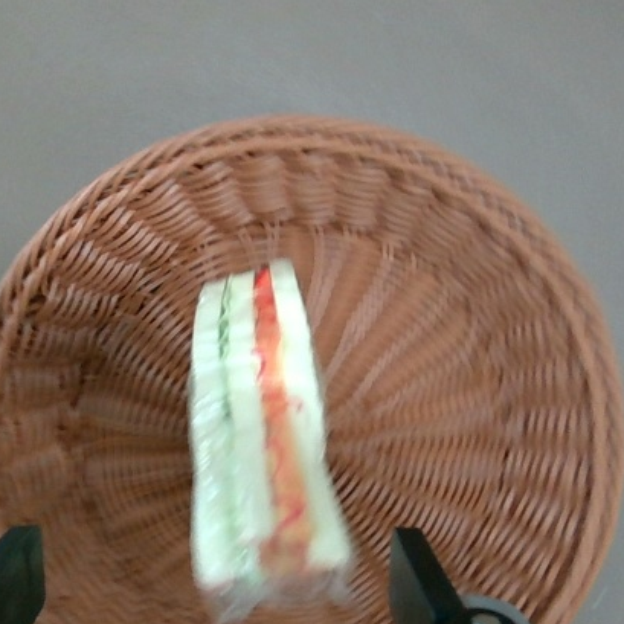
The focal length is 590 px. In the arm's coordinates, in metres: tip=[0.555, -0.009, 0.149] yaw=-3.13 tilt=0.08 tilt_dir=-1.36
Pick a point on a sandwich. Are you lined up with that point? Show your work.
Sandwich: at (264, 431)
Where the gripper would land: (229, 496)
Offset right in the picture: about 0.012 m
Offset up in the picture: about 0.019 m
Picture right, in the arm's axes = (cos(yaw), sin(yaw)) = (cos(-3.13), sin(-3.13)) = (-1.000, -0.012)
Picture up, in the arm's axes = (-sin(yaw), cos(yaw)) = (0.012, -1.000)
Move = offset right * picture right + offset up * picture up = 0.012 * (-1.000, -0.012) + 0.019 * (0.012, -1.000) = (-0.012, -0.019) m
New position = tip + move = (0.555, -0.009) + (-0.012, -0.019) = (0.543, -0.028) m
Distance to move = sqrt((-0.012)^2 + (-0.019)^2) = 0.022 m
Lined up (within 0.02 m)? 0.022 >= 0.02, so no
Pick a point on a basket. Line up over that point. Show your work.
Basket: at (78, 369)
Where the gripper would land: (229, 496)
Offset right in the picture: about -0.083 m
Offset up in the picture: about 0.030 m
Picture right, in the arm's axes = (cos(yaw), sin(yaw)) = (cos(-3.13), sin(-3.13)) = (-1.000, -0.012)
Picture up, in the arm's axes = (-sin(yaw), cos(yaw)) = (0.012, -1.000)
Move = offset right * picture right + offset up * picture up = -0.083 * (-1.000, -0.012) + 0.030 * (0.012, -1.000) = (0.083, -0.029) m
New position = tip + move = (0.555, -0.009) + (0.083, -0.029) = (0.638, -0.038) m
Distance to move = sqrt(0.083^2 + (-0.029)^2) = 0.088 m
Lined up before the move (within 0.02 m)? 0.088 >= 0.02, so no
